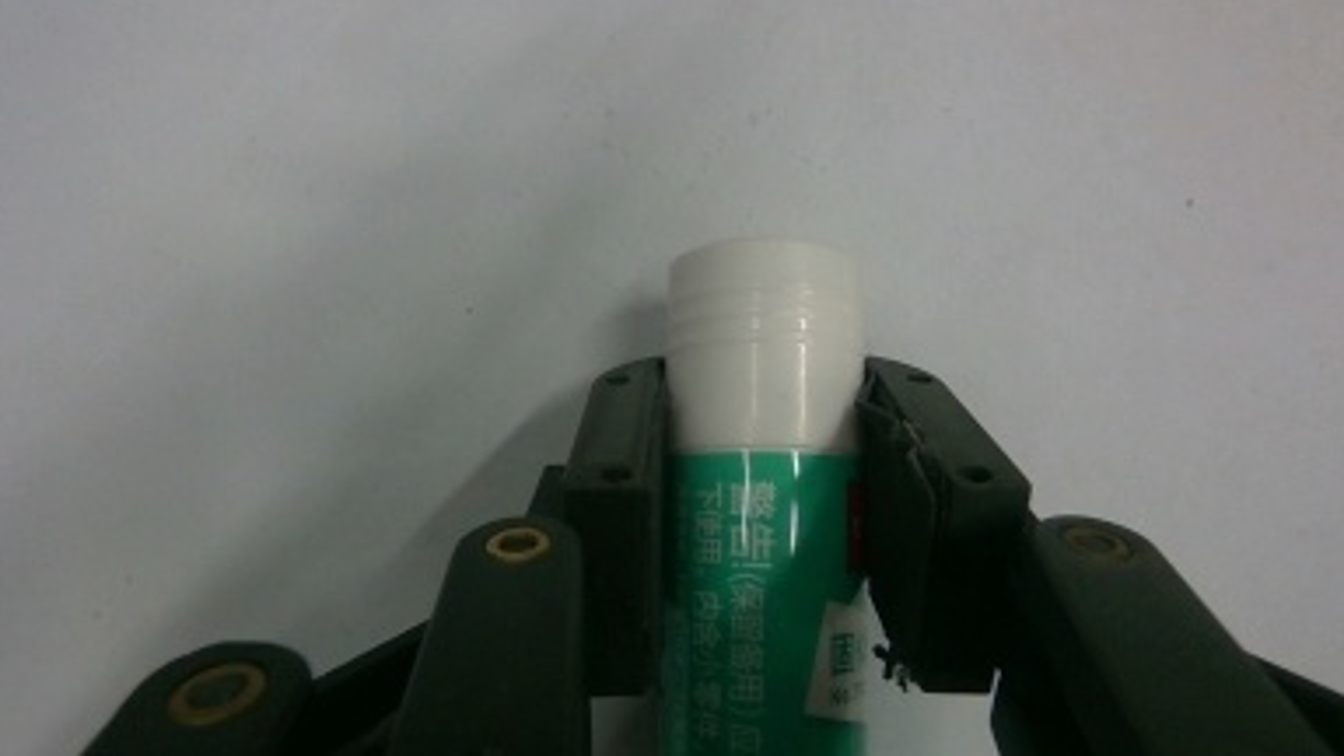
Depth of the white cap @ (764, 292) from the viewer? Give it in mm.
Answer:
78 mm.
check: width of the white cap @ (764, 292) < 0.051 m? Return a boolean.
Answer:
True
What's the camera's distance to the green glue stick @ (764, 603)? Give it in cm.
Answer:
7.4 cm.
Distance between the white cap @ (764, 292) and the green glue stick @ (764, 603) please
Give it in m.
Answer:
0.031 m.
